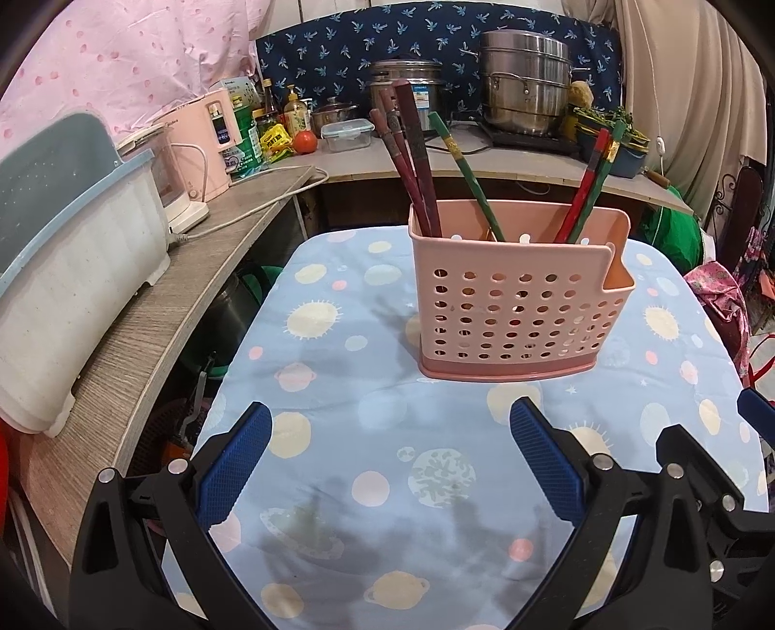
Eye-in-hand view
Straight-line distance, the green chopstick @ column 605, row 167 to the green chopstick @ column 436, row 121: 13 cm.
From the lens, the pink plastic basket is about 19 cm away.
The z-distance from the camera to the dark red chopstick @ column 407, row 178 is 19 cm.
